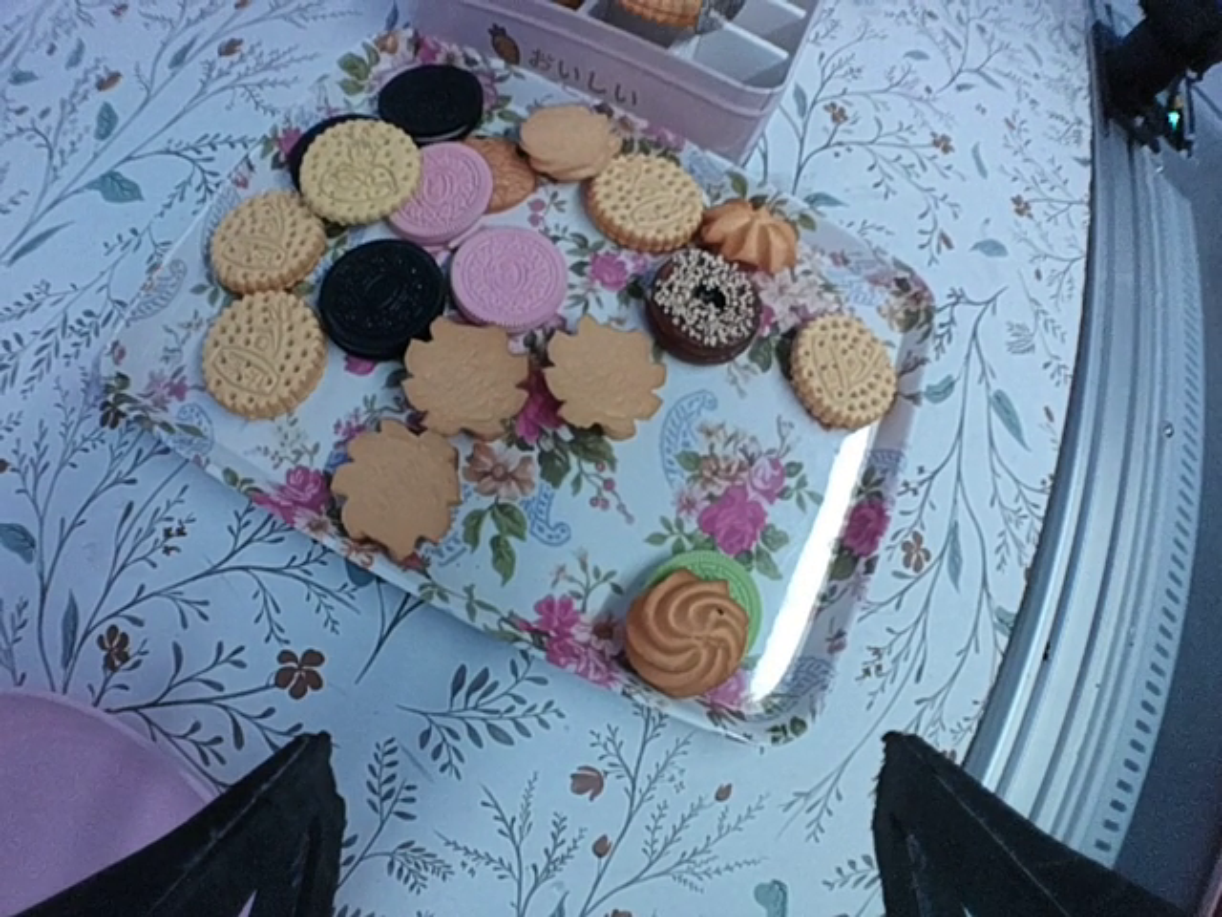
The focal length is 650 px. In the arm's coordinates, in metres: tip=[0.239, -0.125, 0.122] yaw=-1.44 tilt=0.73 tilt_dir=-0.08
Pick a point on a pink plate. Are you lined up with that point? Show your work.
Pink plate: at (90, 791)
Where the gripper would land if lowered vertically: (543, 696)
Error right in the picture ≈ -0.168 m
Error up in the picture ≈ -0.050 m
Picture right, in the arm's axes = (cos(yaw), sin(yaw)) = (cos(-1.44), sin(-1.44)) = (0.130, -0.991)
Picture up, in the arm's axes = (-sin(yaw), cos(yaw)) = (0.991, 0.130)
Move = error right · picture right + error up · picture up = -0.168 · (0.130, -0.991) + (-0.050) · (0.991, 0.130) = (-0.071, 0.160) m
New position = tip + move = (0.239, -0.125) + (-0.071, 0.160) = (0.168, 0.035) m
Length of the move = √((-0.071)² + 0.160²) = 0.175 m
Lined up (within 0.02 m)? 0.175 ≥ 0.02, so no
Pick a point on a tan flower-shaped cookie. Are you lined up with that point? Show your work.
Tan flower-shaped cookie: at (604, 373)
Where the gripper would land if lowered vertically: (543, 696)
Error right in the picture ≈ 0.018 m
Error up in the picture ≈ 0.109 m
Picture right, in the arm's axes = (cos(yaw), sin(yaw)) = (cos(-1.44), sin(-1.44)) = (0.130, -0.991)
Picture up, in the arm's axes = (-sin(yaw), cos(yaw)) = (0.991, 0.130)
Move = error right · picture right + error up · picture up = 0.018 · (0.130, -0.991) + 0.109 · (0.991, 0.130) = (0.110, -0.004) m
New position = tip + move = (0.239, -0.125) + (0.110, -0.004) = (0.349, -0.129) m
Length of the move = √(0.110² + (-0.004)²) = 0.110 m
Lined up (within 0.02 m)? 0.110 ≥ 0.02, so no
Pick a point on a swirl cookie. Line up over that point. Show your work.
Swirl cookie: at (684, 635)
Where the gripper would land if lowered vertically: (543, 696)
Error right in the picture ≈ 0.042 m
Error up in the picture ≈ 0.021 m
Picture right, in the arm's axes = (cos(yaw), sin(yaw)) = (cos(-1.44), sin(-1.44)) = (0.130, -0.991)
Picture up, in the arm's axes = (-sin(yaw), cos(yaw)) = (0.991, 0.130)
Move = error right · picture right + error up · picture up = 0.042 · (0.130, -0.991) + 0.021 · (0.991, 0.130) = (0.026, -0.039) m
New position = tip + move = (0.239, -0.125) + (0.026, -0.039) = (0.265, -0.164) m
Length of the move = √(0.026² + (-0.039)²) = 0.047 m
Already lined up (within 0.02 m)? 0.047 ≥ 0.02, so no
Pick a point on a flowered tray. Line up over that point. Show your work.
Flowered tray: at (569, 514)
Where the gripper would land if lowered vertically: (543, 696)
Error right in the picture ≈ 0.008 m
Error up in the picture ≈ 0.062 m
Picture right, in the arm's axes = (cos(yaw), sin(yaw)) = (cos(-1.44), sin(-1.44)) = (0.130, -0.991)
Picture up, in the arm's axes = (-sin(yaw), cos(yaw)) = (0.991, 0.130)
Move = error right · picture right + error up · picture up = 0.008 · (0.130, -0.991) + 0.062 · (0.991, 0.130) = (0.062, 0.000) m
New position = tip + move = (0.239, -0.125) + (0.062, 0.000) = (0.301, -0.125) m
Length of the move = √(0.062² + 0.000²) = 0.062 m
Already lined up (within 0.02 m)? 0.062 ≥ 0.02, so no
